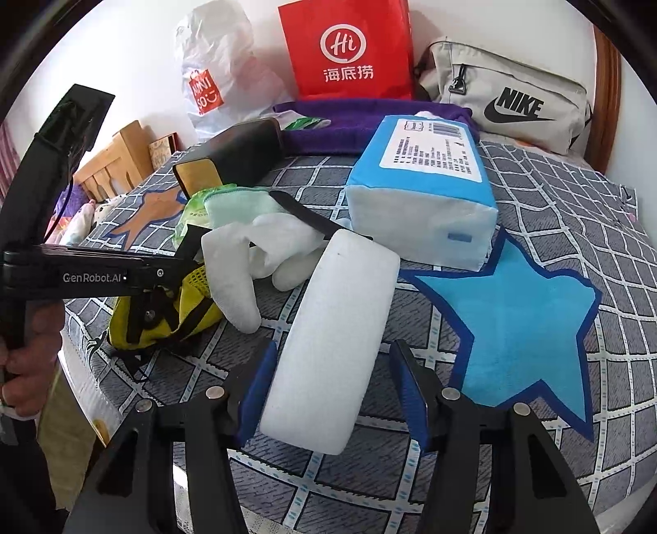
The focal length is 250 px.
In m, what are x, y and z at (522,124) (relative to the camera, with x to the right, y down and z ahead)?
(0.331, -0.270, 0.285)

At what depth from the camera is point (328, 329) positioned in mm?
94

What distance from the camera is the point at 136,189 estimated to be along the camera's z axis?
368 millimetres

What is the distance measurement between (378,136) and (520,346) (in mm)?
180

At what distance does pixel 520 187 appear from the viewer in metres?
0.207

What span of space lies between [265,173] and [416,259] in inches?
8.57

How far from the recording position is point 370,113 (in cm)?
38.7

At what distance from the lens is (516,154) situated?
0.854ft

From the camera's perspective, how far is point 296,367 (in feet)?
0.287

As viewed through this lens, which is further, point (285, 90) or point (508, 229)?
point (285, 90)

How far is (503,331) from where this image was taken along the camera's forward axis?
0.387 ft

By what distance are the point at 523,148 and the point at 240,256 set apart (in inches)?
17.65

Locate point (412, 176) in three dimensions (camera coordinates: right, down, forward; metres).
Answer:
(0.045, -0.058, 0.131)

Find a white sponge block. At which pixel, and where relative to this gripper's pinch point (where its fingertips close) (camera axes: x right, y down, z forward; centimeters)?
[337,329], offset (0.0, -1.8, -3.6)

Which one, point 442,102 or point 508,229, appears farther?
point 442,102

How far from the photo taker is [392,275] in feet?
0.340

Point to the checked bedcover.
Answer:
[576, 457]

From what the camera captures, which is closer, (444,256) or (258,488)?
(258,488)

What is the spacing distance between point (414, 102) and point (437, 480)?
49.1 cm

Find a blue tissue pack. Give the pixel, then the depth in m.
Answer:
(423, 193), 0.123 m
